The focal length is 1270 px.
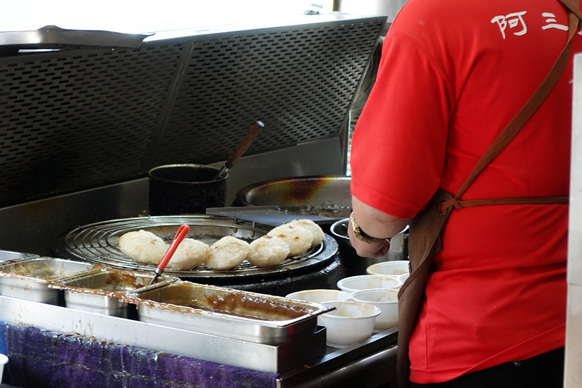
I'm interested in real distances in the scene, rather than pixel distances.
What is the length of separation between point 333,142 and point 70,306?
4.57 metres

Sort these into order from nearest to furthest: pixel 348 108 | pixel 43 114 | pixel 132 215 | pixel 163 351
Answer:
1. pixel 163 351
2. pixel 43 114
3. pixel 132 215
4. pixel 348 108

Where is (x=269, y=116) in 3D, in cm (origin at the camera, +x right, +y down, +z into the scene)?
(-11, -41, 685)

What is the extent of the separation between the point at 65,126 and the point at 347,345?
6.53ft

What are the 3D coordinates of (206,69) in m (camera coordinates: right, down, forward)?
(-0.37, -0.55, 5.66)

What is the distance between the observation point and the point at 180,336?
3250 millimetres

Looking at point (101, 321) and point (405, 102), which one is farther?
point (101, 321)

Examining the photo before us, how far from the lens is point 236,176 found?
7016 millimetres

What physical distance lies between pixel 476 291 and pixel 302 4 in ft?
15.1

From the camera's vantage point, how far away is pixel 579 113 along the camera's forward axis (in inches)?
70.5

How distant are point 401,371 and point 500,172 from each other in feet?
2.19

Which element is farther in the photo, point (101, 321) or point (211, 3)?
point (211, 3)

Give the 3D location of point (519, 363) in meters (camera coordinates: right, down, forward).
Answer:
(0.49, 0.36, 2.74)

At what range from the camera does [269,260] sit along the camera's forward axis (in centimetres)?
424

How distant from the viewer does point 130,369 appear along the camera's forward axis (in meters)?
3.35

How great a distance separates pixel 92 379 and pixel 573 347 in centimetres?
188

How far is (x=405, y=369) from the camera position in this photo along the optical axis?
310 centimetres

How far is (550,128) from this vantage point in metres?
2.63

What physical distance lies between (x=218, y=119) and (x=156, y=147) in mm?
438

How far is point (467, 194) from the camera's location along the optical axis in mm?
2754

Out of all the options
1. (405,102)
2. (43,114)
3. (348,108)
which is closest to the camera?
(405,102)

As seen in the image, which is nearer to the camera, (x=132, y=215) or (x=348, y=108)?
(x=132, y=215)

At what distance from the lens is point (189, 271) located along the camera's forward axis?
4.11 metres
